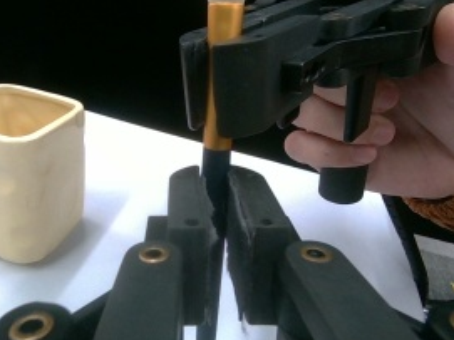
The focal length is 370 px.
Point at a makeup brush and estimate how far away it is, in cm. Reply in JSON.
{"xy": [216, 166], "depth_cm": 8.8}
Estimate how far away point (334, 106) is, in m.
0.172
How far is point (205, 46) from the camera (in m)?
0.090
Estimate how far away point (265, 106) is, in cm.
10.0
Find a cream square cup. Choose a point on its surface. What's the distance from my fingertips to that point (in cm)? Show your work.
Where the fingertips would meet: pixel (210, 198), depth ~ 11.4 cm
Cream square cup: pixel (27, 176), depth ~ 23.0 cm
Ahead = object depth - fingertip depth = 23.0 - 11.4 = 11.6 cm
Right of the fingertips ~ -10.6 cm
Down from the fingertips ~ -0.6 cm
Total distance = sqrt(ahead**2 + right**2 + down**2) = sqrt(11.6**2 + (-10.6)**2 + (-0.6)**2) = 15.7 cm
